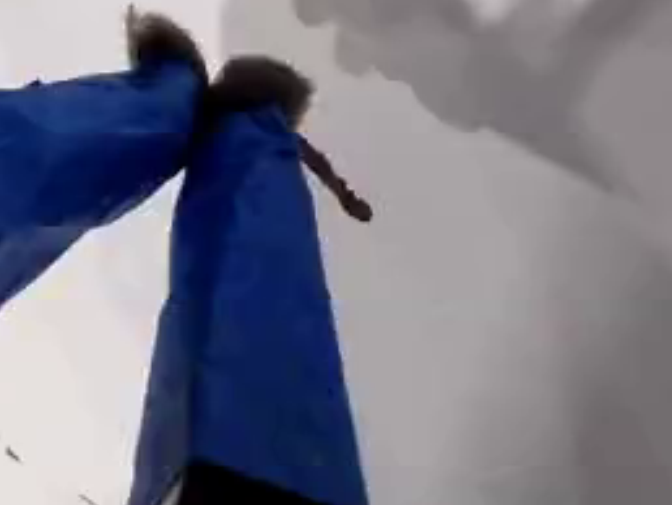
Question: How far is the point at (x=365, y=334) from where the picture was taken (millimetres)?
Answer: 197 millimetres

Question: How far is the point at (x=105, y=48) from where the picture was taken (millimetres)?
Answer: 213 millimetres

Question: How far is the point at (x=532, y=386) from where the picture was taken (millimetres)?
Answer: 182 millimetres

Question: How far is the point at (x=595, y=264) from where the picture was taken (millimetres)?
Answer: 171 millimetres

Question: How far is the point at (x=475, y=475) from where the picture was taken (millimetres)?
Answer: 193 millimetres

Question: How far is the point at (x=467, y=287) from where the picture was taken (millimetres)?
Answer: 184 millimetres

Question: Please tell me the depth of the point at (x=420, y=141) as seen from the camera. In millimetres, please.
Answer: 181 millimetres

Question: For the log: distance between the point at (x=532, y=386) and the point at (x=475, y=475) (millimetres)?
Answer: 19 millimetres

